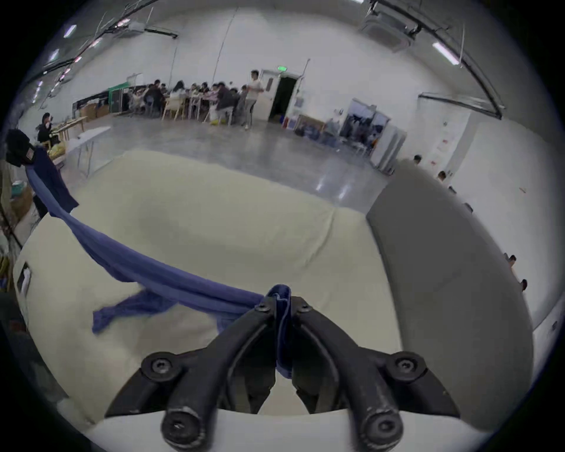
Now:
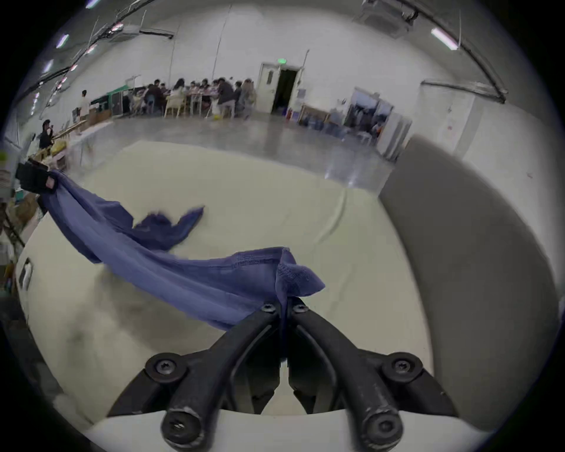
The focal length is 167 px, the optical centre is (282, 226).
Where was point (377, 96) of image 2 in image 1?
[373, 108]
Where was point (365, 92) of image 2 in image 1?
[362, 103]
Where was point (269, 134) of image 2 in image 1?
[264, 143]
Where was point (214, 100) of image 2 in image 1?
[212, 104]
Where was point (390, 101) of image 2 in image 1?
[386, 114]
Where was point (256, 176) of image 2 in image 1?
[248, 196]
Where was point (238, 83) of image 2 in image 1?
[237, 89]
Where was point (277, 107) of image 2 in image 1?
[274, 115]
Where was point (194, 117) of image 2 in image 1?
[192, 121]
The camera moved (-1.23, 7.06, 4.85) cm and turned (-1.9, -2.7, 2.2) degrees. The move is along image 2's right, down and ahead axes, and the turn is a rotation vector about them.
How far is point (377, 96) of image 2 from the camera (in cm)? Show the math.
Same point in image 1: (373, 108)
Lens distortion: too large to triangulate
Depth ≈ 427.6 cm
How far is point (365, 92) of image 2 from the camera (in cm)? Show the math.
Same point in image 1: (362, 103)
Lens distortion: too large to triangulate
Depth ≈ 428.8 cm
